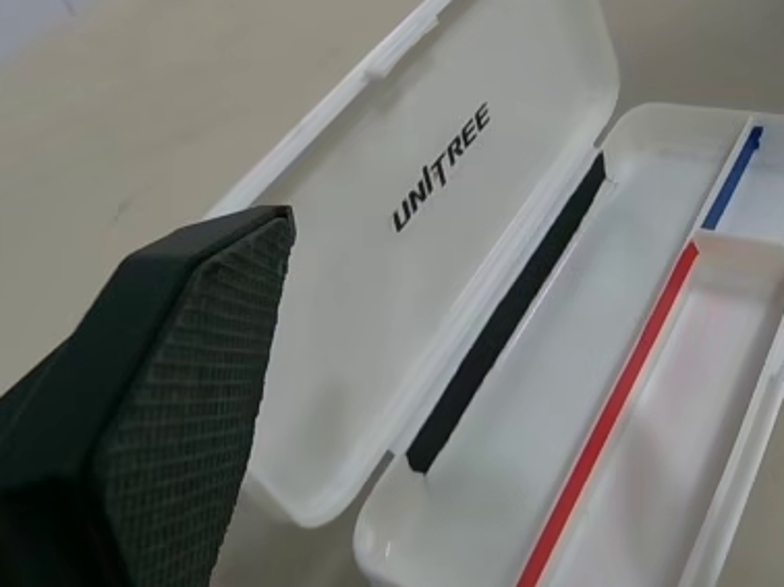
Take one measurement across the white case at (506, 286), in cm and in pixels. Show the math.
Actual size ≈ 13.7 cm
Endpoints: (299, 127), (753, 476)
Apparent size = √((753 - 299)² + (476 - 127)²) = 573 px
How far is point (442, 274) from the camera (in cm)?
23.9
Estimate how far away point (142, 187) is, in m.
0.413
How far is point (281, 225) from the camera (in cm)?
9.9
